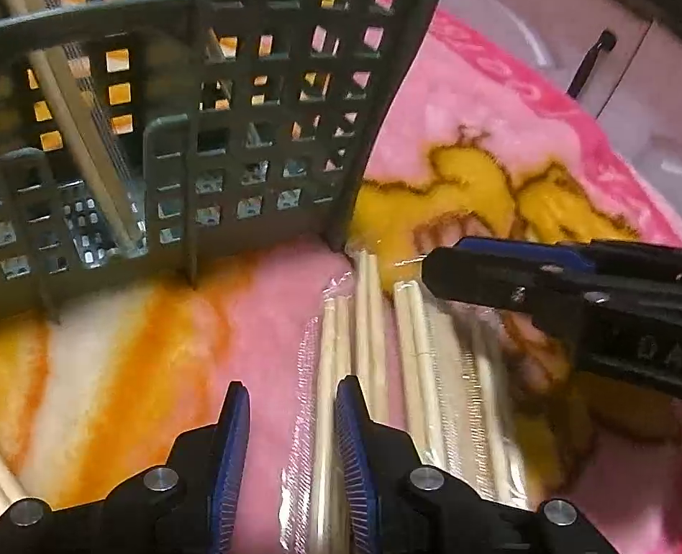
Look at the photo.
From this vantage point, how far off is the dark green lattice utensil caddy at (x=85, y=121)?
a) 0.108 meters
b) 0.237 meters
a) 0.108 meters
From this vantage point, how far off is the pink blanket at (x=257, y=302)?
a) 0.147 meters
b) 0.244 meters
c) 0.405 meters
a) 0.147 meters
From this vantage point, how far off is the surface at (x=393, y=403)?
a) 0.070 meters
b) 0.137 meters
b) 0.137 meters
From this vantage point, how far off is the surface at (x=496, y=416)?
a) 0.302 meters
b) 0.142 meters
b) 0.142 meters
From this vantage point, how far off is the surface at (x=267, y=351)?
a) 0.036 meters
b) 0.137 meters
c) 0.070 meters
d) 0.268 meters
b) 0.137 meters
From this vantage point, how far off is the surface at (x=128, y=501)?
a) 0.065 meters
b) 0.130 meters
a) 0.065 meters
